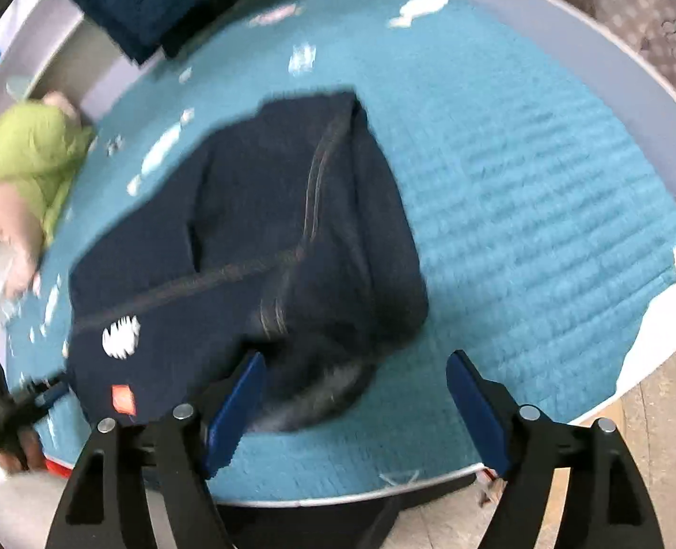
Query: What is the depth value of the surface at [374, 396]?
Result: 18.9cm.
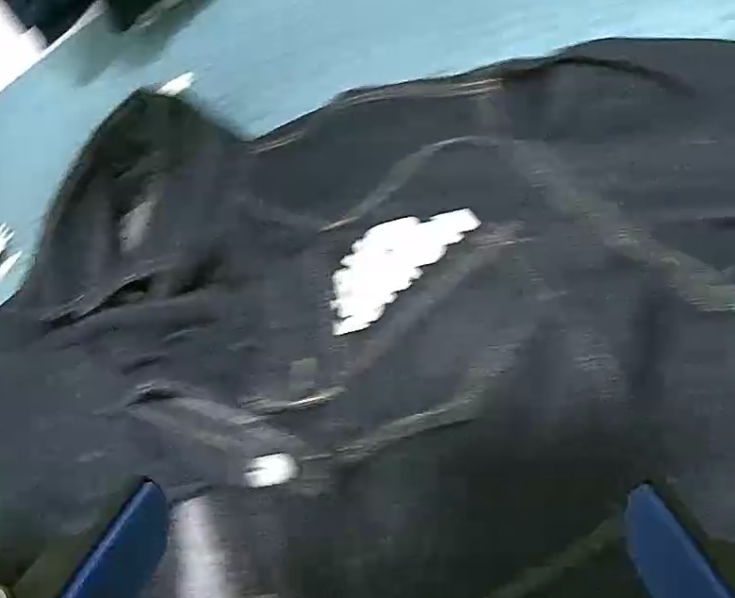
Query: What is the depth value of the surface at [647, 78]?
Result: 28.4cm.
